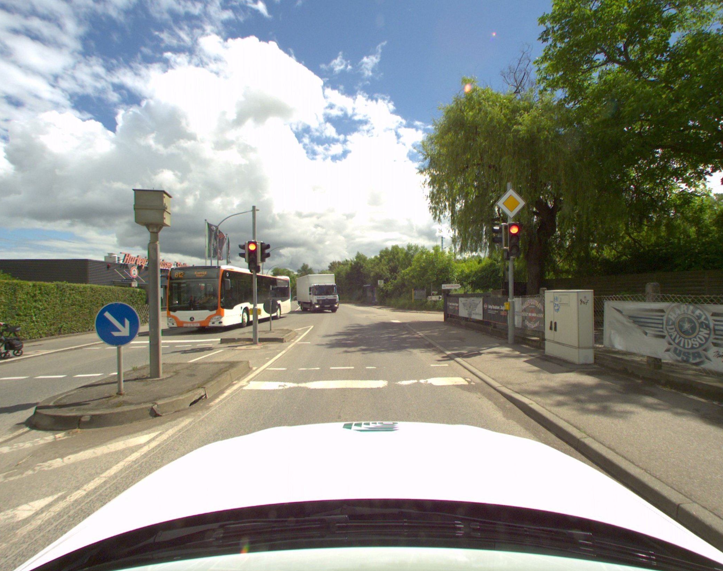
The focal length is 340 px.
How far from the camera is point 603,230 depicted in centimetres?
1509

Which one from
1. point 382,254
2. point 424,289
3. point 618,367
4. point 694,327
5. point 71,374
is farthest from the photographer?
point 382,254

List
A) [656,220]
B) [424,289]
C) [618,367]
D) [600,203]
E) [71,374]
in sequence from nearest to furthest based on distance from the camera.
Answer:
[618,367] → [71,374] → [600,203] → [656,220] → [424,289]

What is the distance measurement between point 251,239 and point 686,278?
17144mm

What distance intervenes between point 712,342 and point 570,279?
16.9 meters

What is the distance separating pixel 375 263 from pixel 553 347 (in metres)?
47.7

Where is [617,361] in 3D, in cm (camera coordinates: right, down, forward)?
(432, 126, 561)

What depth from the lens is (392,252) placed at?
162ft

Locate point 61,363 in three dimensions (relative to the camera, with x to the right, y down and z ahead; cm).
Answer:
(-730, 188, 829)

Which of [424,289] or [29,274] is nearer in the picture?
[29,274]

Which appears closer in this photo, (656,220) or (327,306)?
(656,220)

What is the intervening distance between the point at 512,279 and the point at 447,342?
1389 centimetres

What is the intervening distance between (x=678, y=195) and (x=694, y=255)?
5.61 metres

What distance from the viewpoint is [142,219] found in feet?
17.7

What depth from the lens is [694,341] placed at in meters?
4.33

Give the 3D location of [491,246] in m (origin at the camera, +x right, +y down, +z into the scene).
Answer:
(7.30, -2.14, 18.94)

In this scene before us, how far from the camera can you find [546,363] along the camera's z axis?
6.34m

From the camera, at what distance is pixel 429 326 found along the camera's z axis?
1442 cm

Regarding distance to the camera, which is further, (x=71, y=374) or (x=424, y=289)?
(x=424, y=289)

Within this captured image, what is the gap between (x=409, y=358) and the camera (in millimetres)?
7821

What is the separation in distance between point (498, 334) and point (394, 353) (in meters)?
3.91

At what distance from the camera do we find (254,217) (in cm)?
1060

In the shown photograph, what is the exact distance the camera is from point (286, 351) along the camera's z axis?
29.9 ft
